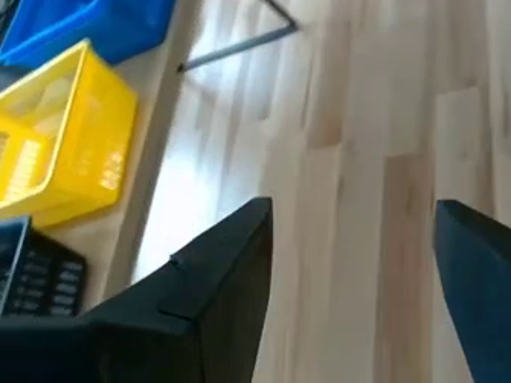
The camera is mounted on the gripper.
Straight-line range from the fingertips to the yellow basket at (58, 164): 10 inches.
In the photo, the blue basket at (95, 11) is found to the left of the gripper.
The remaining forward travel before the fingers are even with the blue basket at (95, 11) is 11 inches.
